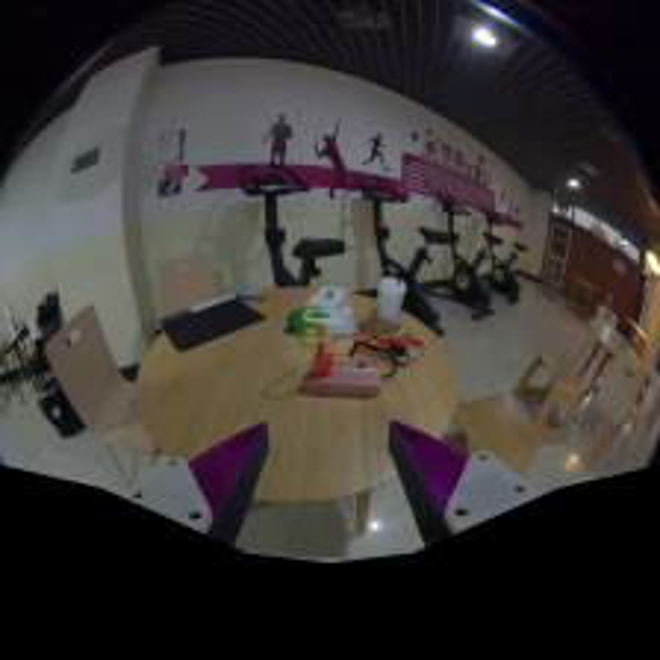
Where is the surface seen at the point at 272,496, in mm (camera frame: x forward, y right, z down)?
(329, -89, 258)

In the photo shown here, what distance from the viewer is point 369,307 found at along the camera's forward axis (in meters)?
0.966

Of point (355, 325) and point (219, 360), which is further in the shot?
point (355, 325)

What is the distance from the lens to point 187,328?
736 millimetres

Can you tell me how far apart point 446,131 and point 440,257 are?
2.010m

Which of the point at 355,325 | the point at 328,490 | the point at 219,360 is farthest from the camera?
the point at 355,325

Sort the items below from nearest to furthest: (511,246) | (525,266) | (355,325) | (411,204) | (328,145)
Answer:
(355,325) < (328,145) < (411,204) < (511,246) < (525,266)

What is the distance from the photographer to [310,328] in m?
0.767

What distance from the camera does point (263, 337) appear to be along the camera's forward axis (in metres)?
0.745

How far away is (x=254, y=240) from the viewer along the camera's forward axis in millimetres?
2181

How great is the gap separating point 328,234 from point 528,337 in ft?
9.135

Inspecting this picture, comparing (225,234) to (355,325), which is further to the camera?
(225,234)

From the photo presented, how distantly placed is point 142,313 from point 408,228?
9.935 feet

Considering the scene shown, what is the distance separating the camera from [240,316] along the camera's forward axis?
32.87 inches

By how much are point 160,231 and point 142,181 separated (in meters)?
0.498

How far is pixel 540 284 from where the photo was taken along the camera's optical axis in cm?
528.3

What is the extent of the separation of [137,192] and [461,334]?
3.362 m

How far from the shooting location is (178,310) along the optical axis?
146.2 cm

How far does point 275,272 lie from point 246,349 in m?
1.309

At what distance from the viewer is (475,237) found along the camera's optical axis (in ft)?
12.648

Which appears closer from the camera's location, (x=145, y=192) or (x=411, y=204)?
(x=145, y=192)

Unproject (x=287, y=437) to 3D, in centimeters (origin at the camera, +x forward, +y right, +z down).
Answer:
(43.9, -7.9, 19.8)

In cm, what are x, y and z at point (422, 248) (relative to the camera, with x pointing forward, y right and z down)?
(204.8, 79.4, -68.9)
